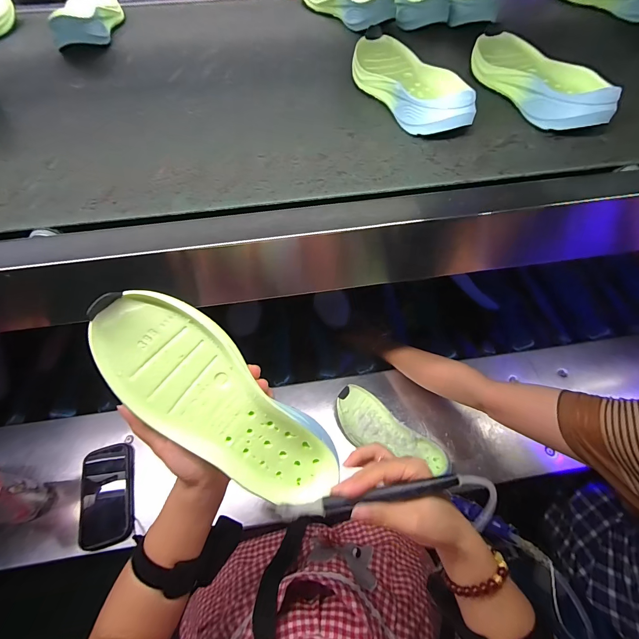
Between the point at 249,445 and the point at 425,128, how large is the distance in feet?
1.382

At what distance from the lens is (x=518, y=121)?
44.1cm

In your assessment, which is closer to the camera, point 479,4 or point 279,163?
point 279,163

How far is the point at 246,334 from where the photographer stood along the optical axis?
70.1 centimetres

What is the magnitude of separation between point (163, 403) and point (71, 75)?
0.581 m

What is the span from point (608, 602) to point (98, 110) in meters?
1.132

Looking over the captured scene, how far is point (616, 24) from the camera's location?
0.650m

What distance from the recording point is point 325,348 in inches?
29.45

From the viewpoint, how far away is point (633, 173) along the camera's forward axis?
0.365 metres

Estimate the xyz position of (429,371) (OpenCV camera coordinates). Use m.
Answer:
(0.201, 0.096, 0.595)

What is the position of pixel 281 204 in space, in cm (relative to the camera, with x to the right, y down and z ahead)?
(-4.2, -12.6, 35.6)

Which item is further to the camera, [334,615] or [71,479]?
[71,479]

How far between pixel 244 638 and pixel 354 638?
0.130 metres

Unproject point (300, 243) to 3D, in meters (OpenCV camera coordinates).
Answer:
(-0.041, -0.167, 0.716)

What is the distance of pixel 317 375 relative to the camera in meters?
0.738

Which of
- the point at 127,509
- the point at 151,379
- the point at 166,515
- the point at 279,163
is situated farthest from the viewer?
the point at 127,509

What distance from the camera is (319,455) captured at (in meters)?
0.346

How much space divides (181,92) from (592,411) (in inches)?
29.01

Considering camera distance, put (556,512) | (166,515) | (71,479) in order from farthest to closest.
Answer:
(556,512) → (71,479) → (166,515)

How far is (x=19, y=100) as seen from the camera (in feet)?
1.531

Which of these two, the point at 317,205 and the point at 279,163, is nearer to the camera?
the point at 317,205

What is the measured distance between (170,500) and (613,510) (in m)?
0.803

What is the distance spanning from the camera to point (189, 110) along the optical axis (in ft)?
1.525
